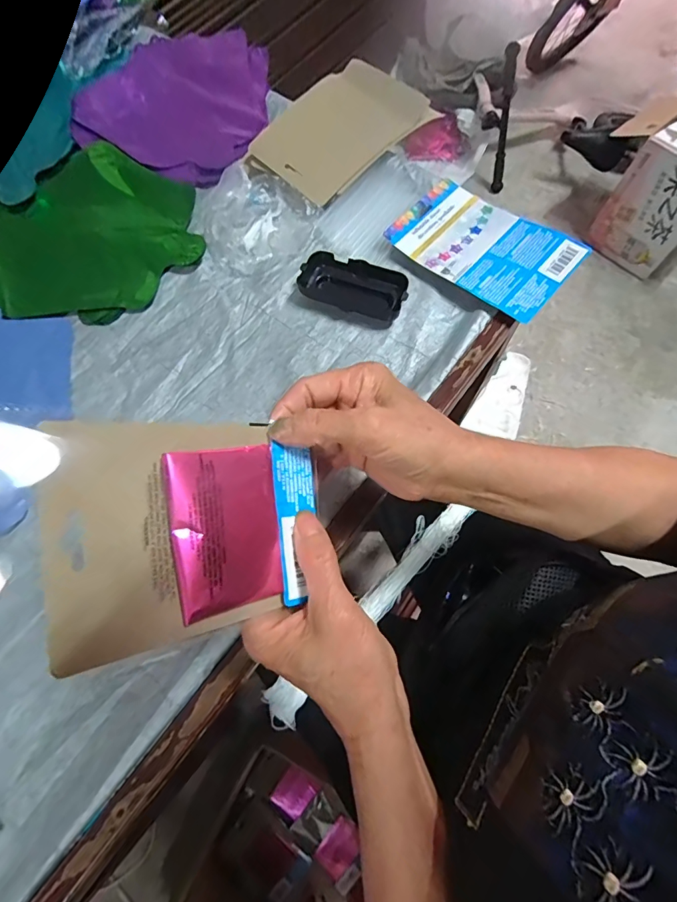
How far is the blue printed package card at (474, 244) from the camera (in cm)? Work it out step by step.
Opposite edges: (409, 207), (557, 290)
Physical size ≈ 17.8 cm
Size in pixels = sqrt((557 - 409)^2 + (290 - 207)^2) = 170 px
Focal length ≈ 430 px
Distance from the camera = focal length * physical size / size in pixels = 430 * 17.8 / 170 = 45.0 cm
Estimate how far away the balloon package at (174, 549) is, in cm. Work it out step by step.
Opposite edges: (71, 420), (71, 676)
Physical size ≈ 14.3 cm
Size in pixels = 676 - 420 = 256 px
Distance from the camera = focal length * physical size / size in pixels = 430 * 14.3 / 256 = 24.0 cm
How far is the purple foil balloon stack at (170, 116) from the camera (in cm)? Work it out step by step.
Opposite edges: (72, 107), (267, 107)
Physical size ≈ 25.4 cm
Size in pixels = 267 - 72 = 195 px
Distance from the camera = focal length * physical size / size in pixels = 430 * 25.4 / 195 = 56.0 cm
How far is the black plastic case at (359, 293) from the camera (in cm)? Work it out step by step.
Opposite edges: (301, 265), (405, 299)
Physical size ≈ 11.5 cm
Size in pixels = sqrt((405 - 301)^2 + (299 - 265)^2) = 109 px
Distance from the camera = focal length * physical size / size in pixels = 430 * 11.5 / 109 = 45.4 cm
